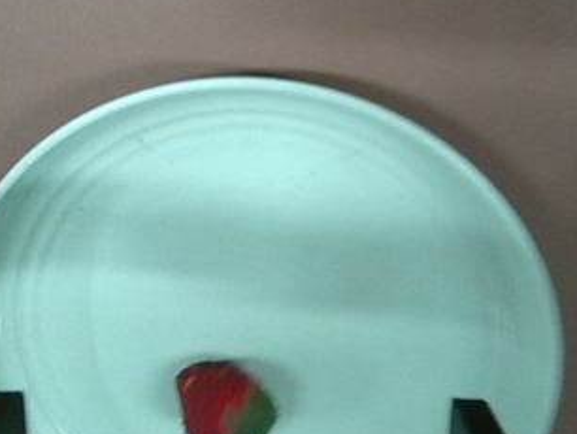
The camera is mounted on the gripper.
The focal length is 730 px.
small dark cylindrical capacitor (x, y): No small dark cylindrical capacitor in this image.
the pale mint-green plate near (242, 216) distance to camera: 24.3 cm.
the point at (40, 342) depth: 26.1 cm.
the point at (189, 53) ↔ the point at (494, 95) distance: 9.7 cm.
